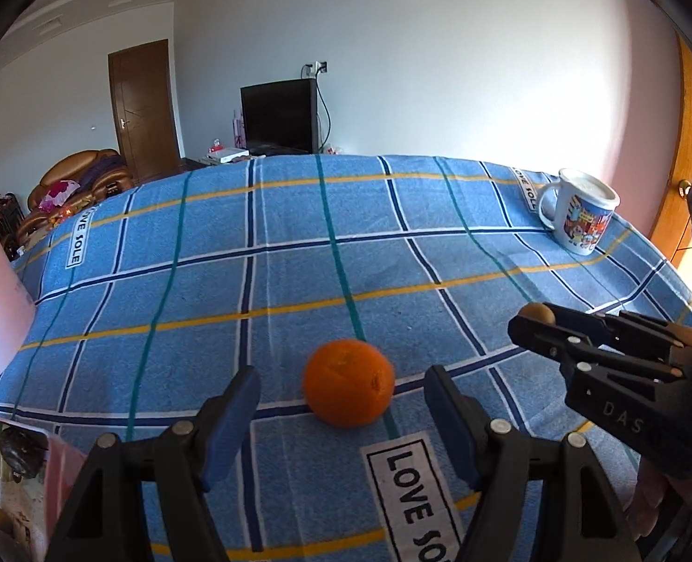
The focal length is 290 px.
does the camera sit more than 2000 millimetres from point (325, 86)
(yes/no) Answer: No
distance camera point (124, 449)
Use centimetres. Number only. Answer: 5.6
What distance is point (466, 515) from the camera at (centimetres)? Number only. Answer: 9.3
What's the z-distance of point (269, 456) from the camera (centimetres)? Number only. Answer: 11.9
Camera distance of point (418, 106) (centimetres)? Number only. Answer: 106.2
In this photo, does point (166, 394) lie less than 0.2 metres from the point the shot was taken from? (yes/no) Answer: Yes
